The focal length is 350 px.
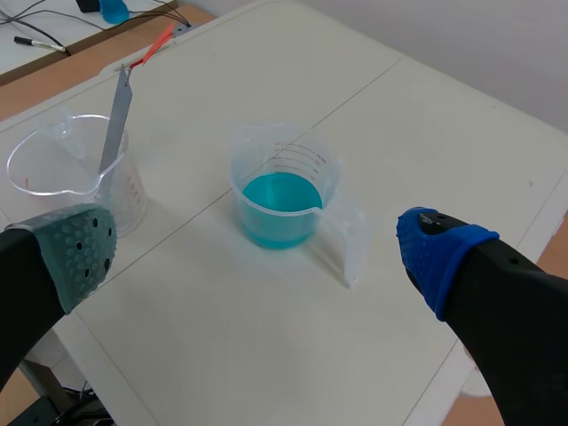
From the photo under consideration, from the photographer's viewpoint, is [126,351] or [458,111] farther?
[458,111]

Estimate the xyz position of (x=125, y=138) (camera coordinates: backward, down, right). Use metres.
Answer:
(-0.284, -0.059, -0.135)

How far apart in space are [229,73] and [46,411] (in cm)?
49.8

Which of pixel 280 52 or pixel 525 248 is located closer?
pixel 525 248

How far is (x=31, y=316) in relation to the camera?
81 millimetres

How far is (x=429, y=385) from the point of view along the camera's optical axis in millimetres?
289

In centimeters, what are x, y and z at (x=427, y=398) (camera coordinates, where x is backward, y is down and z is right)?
(-28.4, 15.6, 11.4)

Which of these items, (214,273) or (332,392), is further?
(214,273)

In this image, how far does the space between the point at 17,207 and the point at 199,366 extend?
25.7cm

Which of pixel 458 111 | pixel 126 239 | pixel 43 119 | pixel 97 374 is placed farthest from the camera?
pixel 458 111

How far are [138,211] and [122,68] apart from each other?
0.13m

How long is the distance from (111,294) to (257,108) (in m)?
0.28

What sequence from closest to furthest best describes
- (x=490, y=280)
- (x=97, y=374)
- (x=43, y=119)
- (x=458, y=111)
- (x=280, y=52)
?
(x=490, y=280) → (x=97, y=374) → (x=43, y=119) → (x=458, y=111) → (x=280, y=52)

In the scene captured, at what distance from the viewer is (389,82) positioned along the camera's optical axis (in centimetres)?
49.7

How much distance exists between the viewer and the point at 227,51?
51.1 centimetres

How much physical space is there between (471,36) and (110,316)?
0.62m

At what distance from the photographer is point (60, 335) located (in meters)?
0.29

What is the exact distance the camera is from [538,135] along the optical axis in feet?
1.50

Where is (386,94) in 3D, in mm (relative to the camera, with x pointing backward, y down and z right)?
(-482, -162, 136)

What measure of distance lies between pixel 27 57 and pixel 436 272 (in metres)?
1.04

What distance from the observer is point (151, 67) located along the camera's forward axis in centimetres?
48.1

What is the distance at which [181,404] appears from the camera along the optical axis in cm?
27.1

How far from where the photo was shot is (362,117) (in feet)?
1.49
